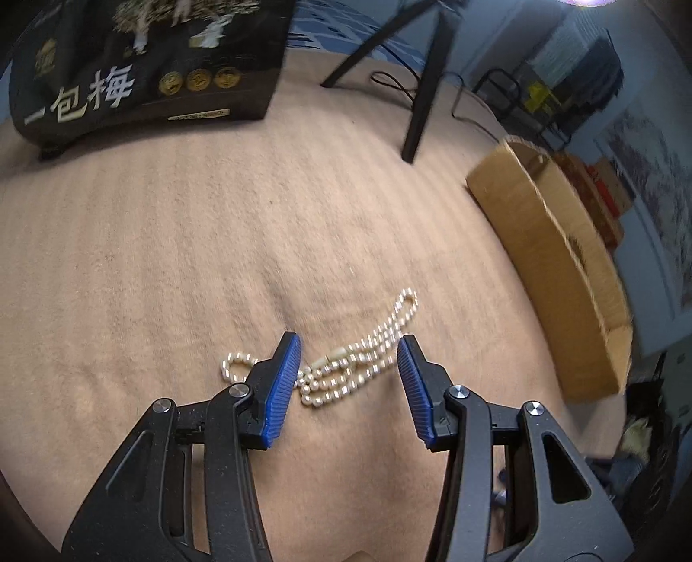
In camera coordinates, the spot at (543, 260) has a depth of 17 cm.
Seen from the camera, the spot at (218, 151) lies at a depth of 15 cm.
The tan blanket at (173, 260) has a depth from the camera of 11 cm.
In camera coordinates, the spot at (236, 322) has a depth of 11 cm.
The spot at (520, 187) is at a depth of 18 cm.
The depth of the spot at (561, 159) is 110 cm.
